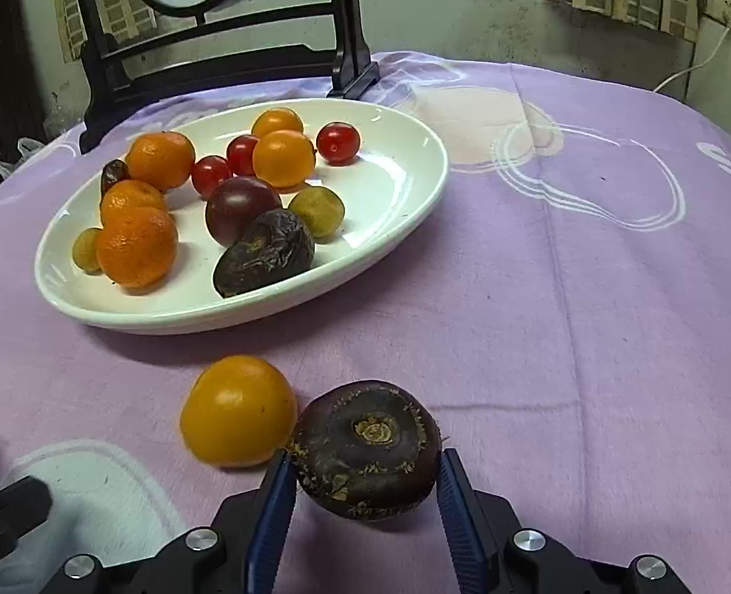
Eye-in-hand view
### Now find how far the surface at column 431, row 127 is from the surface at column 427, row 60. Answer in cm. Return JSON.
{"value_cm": 22.3}

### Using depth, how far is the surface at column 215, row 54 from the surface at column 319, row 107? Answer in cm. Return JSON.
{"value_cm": 95.4}

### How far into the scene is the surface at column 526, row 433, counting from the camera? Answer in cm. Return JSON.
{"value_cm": 13.9}

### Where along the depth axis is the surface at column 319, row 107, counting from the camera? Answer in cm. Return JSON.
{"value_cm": 31.6}

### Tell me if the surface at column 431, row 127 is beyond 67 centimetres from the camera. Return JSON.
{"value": false}

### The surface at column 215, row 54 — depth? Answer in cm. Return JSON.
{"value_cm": 100.1}

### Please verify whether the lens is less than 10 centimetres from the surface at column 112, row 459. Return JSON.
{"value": false}

